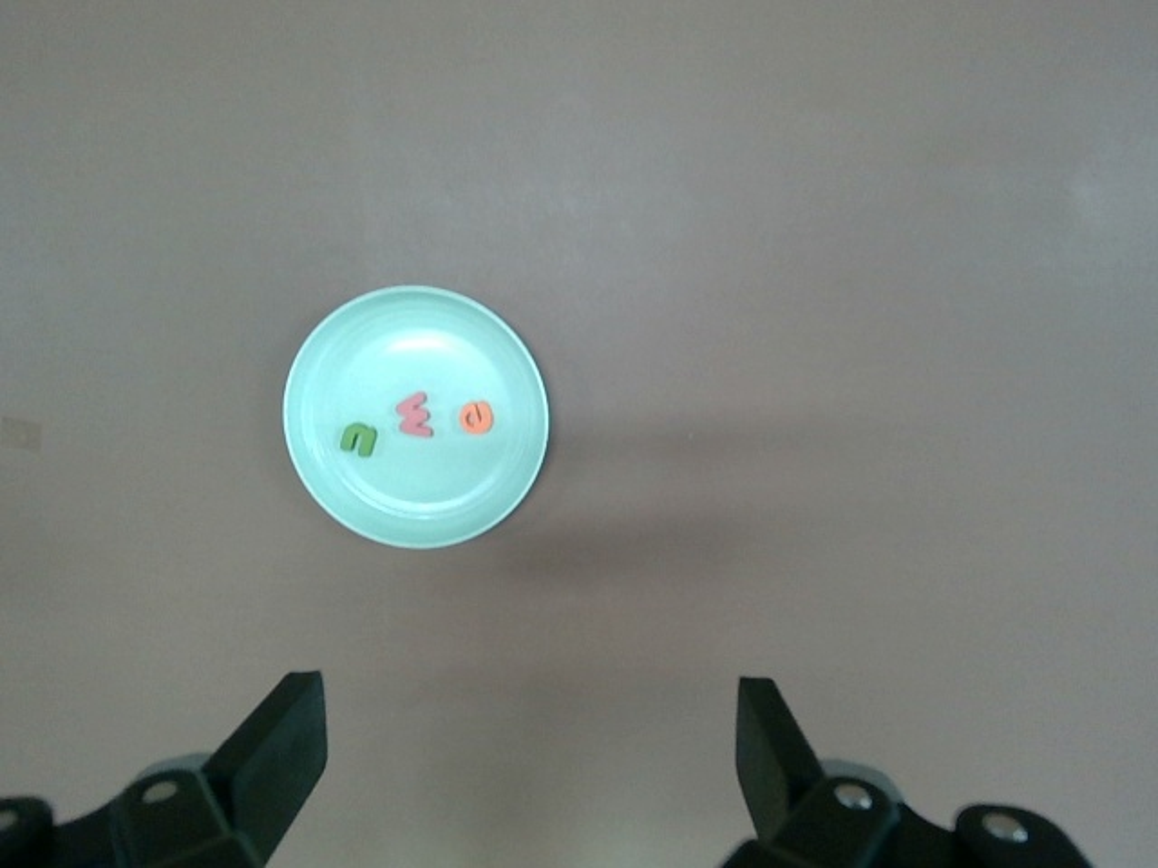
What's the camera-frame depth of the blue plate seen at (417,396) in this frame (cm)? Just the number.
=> 54.1
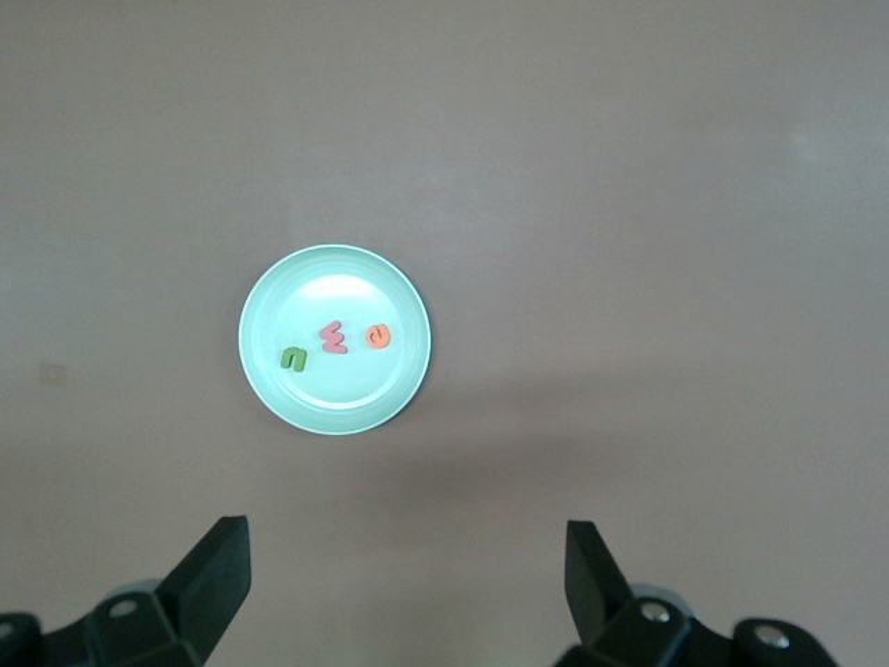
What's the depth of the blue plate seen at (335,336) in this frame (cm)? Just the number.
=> 57.5
